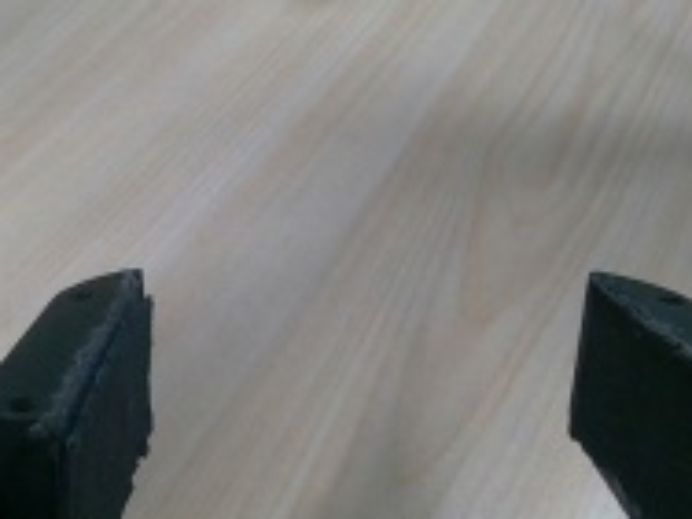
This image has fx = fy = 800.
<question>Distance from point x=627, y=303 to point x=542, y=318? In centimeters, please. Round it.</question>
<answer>That's roughly 10 cm.</answer>
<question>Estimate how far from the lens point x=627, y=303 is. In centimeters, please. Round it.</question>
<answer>Roughly 9 cm from the viewpoint.</answer>
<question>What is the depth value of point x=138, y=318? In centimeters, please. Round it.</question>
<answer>Maybe 10 cm.</answer>
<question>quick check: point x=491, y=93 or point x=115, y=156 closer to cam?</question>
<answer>Point x=115, y=156 is closer to the camera.</answer>
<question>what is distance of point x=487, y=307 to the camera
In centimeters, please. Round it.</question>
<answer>Point x=487, y=307 sits about 19 cm away.</answer>
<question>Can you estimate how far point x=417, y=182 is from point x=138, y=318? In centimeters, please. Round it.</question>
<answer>Approximately 13 cm.</answer>
